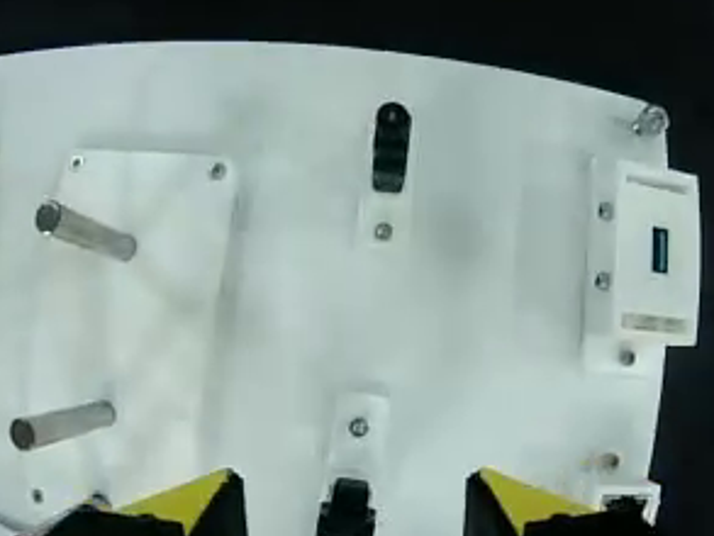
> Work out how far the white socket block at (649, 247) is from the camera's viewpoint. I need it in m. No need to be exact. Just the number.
0.12
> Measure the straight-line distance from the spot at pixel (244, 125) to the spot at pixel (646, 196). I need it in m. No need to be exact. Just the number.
0.12
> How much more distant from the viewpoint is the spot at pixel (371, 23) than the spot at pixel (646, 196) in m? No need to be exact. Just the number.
0.04
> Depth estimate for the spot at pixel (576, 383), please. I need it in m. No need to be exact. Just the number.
0.14
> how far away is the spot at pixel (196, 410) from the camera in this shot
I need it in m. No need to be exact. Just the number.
0.14
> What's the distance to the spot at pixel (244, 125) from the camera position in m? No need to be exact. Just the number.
0.15
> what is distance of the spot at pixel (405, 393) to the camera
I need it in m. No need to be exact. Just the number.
0.14
